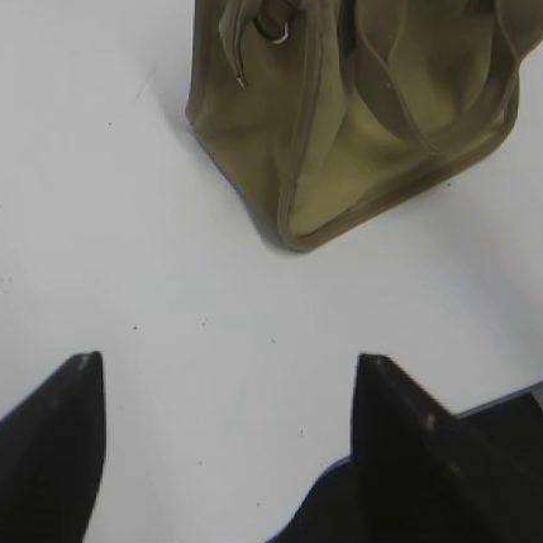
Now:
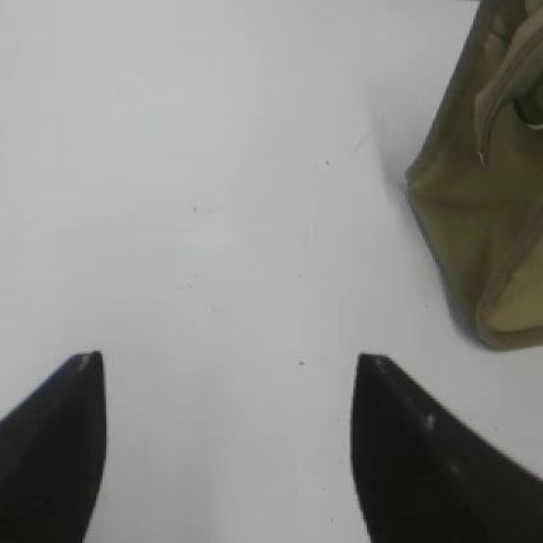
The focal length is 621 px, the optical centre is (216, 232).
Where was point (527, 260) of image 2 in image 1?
[304, 164]
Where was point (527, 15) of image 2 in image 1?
out of view
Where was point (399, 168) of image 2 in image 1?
[179, 111]
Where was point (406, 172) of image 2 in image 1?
[186, 112]
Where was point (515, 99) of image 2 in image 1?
[253, 18]
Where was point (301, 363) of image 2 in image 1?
[138, 325]
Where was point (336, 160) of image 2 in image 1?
[116, 117]
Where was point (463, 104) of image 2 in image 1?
[212, 34]
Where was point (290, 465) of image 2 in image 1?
[153, 424]
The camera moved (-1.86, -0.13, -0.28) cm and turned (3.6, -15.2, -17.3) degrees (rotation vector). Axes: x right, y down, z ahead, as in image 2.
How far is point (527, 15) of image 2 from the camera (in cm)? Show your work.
In image 1: out of view, so can't triangulate
Estimated depth ≈ 32.4 cm
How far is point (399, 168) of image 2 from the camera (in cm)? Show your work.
In image 1: (179, 111)
Lens distortion: small
With the camera's turn undone = (179, 111) rotated by (-3.6, 15.2, 17.3) degrees = (376, 168)
Shift in x = 376 - 399 = -23 px
Pixels from centre = 376 - 216 = 160 px
Depth = (focal length × move right - pixels from centre × move ahead) / shift = (621 × (-1.86) - 160 × (-0.28)) / (-23) = (-1155.06 - (-44.8)) / (-23) = -1110.26 / (-23) = 48.3 cm
